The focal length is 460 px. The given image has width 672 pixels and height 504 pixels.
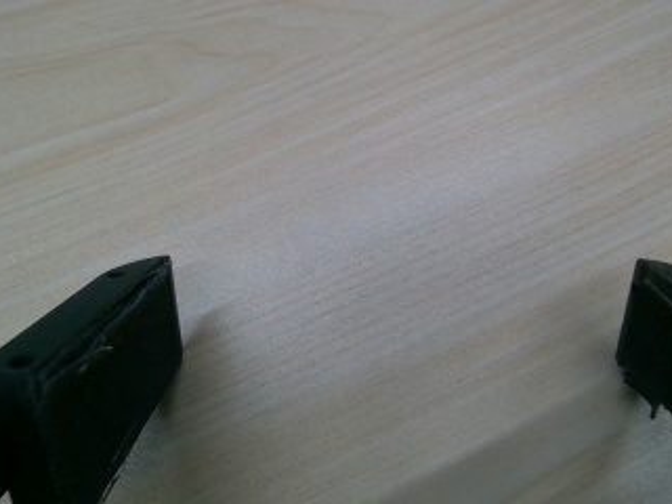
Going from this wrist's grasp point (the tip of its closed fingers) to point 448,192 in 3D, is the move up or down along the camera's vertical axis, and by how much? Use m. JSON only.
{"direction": "up", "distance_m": 0.023}

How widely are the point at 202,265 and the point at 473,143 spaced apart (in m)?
0.078

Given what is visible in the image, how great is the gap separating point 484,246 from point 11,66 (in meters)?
0.152

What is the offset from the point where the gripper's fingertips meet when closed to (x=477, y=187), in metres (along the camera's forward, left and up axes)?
(0.003, -0.022, 0.024)

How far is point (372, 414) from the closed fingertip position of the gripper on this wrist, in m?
0.033

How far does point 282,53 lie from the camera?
14.1cm

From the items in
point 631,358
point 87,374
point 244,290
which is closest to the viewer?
point 87,374

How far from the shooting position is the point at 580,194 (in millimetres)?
113

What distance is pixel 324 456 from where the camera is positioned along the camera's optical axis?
0.299 ft

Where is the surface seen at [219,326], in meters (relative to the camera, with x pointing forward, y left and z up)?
(0.104, 0.026, -0.017)

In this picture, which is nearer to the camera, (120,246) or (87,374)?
(87,374)

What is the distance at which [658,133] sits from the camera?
0.121 metres

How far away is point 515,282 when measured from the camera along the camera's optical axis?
104mm

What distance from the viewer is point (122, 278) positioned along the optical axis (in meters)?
0.080

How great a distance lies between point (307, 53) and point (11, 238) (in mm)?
96

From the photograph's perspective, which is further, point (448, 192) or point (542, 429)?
point (448, 192)

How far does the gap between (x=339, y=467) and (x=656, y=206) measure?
0.099 metres

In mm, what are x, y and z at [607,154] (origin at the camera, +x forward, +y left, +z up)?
(118, -73, 26)

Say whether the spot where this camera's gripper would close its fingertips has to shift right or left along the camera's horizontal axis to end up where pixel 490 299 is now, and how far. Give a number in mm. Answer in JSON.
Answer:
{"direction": "right", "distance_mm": 20}

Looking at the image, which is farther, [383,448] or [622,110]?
[622,110]

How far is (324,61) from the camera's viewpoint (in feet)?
0.456

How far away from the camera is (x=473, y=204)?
0.374ft

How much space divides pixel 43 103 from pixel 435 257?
0.401 ft

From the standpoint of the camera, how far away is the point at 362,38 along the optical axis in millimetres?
143

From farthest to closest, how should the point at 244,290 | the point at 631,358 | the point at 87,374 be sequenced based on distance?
the point at 244,290
the point at 631,358
the point at 87,374

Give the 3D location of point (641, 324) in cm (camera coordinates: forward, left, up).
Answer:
(7.7, -5.4, -1.3)
